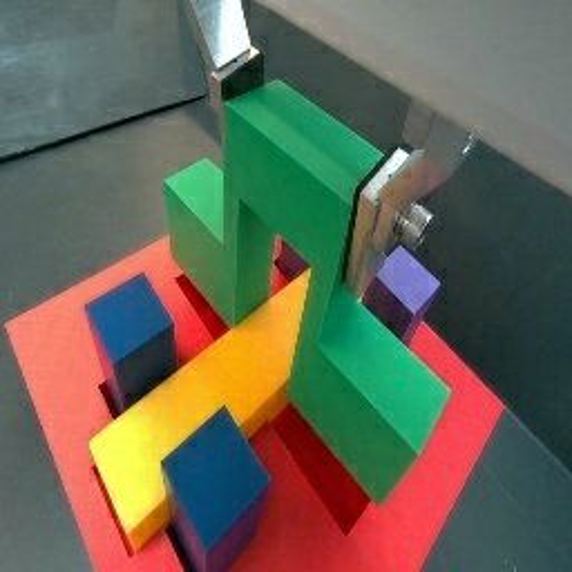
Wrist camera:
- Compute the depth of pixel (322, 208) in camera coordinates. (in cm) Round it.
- 11 cm
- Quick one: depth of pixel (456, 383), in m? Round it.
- 0.24 m
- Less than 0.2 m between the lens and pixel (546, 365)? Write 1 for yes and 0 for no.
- 0
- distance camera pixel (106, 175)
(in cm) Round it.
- 38 cm
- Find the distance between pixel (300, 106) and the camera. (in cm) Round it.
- 14 cm
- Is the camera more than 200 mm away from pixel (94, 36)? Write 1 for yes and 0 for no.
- 1
